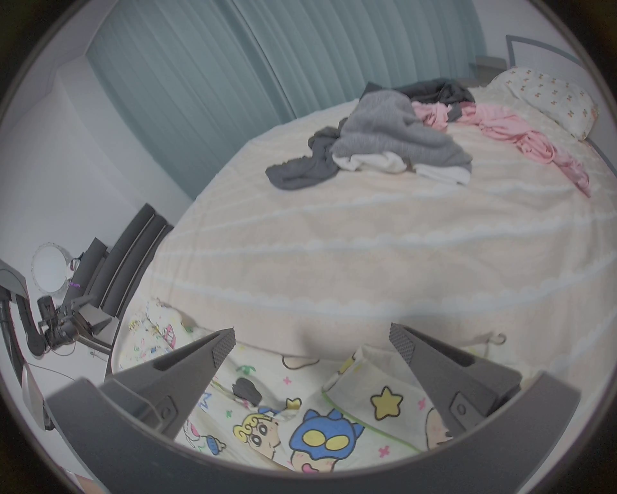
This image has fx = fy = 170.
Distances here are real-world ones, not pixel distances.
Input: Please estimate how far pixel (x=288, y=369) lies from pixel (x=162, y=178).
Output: 236.4 centimetres
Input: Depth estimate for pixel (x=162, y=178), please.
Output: 147.9 centimetres
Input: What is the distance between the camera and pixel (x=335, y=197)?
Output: 25.3 centimetres
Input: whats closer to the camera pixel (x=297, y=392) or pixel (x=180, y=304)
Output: pixel (x=297, y=392)
